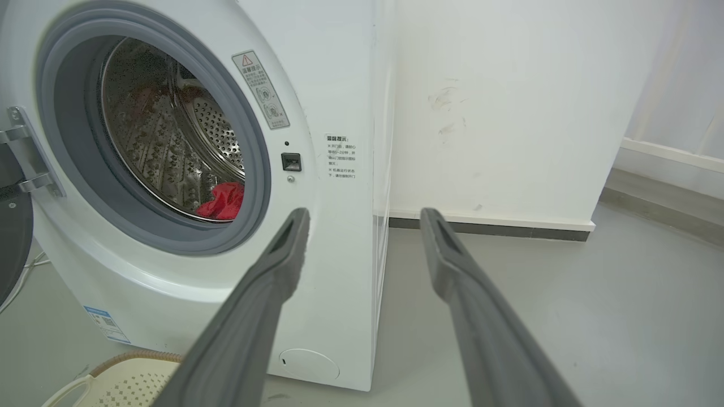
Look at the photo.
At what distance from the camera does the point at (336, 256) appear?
36.8 centimetres.
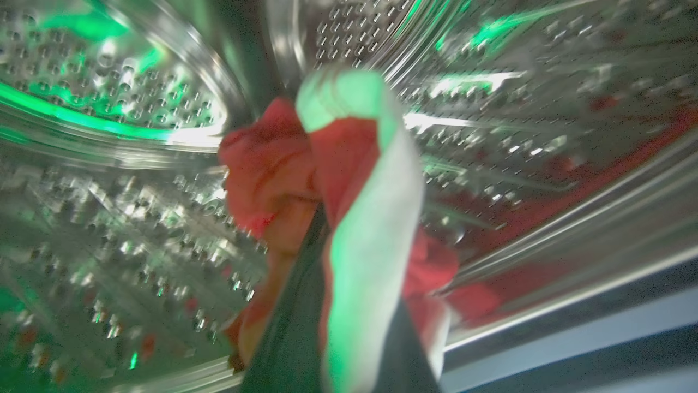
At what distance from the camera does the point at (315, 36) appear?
28.3 centimetres.
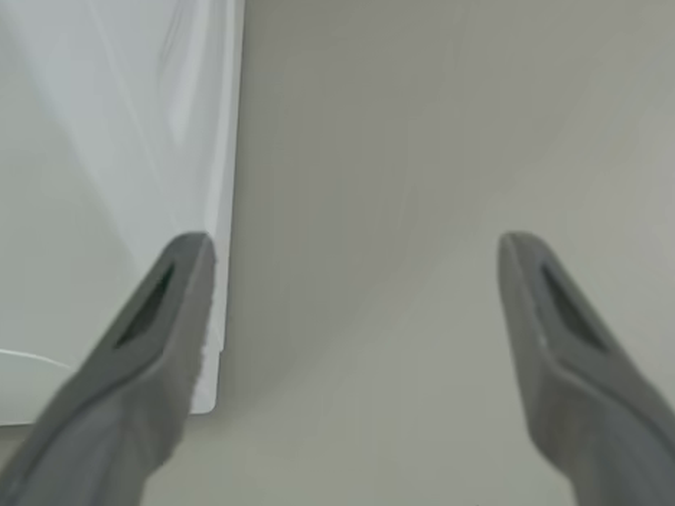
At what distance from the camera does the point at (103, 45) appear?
28.4 centimetres.
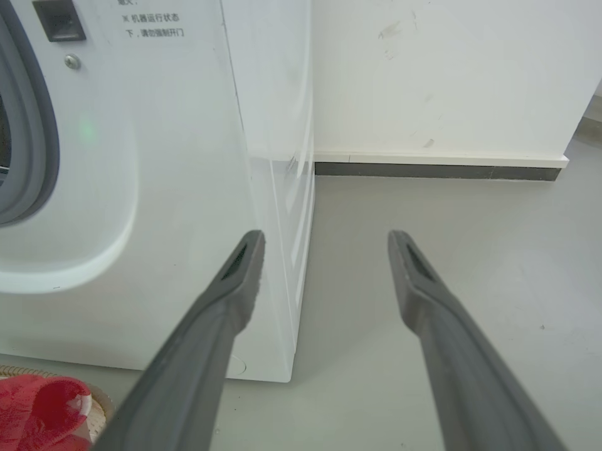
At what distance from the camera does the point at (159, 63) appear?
16.8 centimetres.
